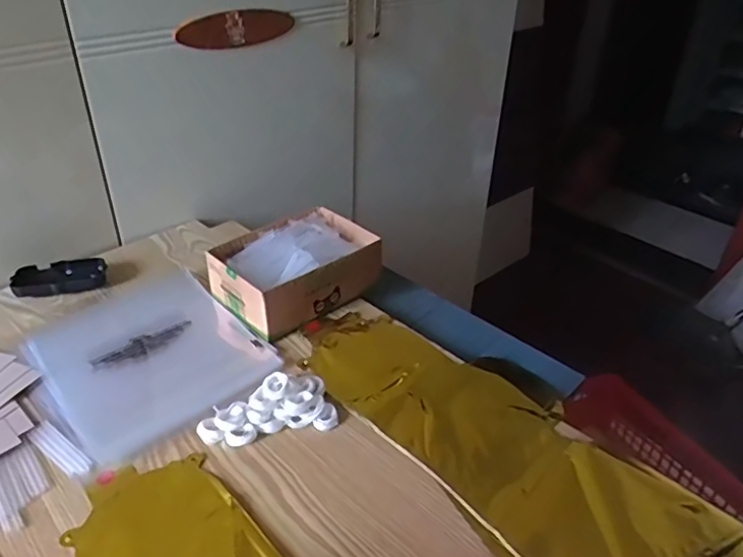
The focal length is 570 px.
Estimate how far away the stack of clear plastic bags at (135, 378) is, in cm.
62.4
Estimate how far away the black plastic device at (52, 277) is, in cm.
72.7
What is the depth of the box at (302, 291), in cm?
69.9
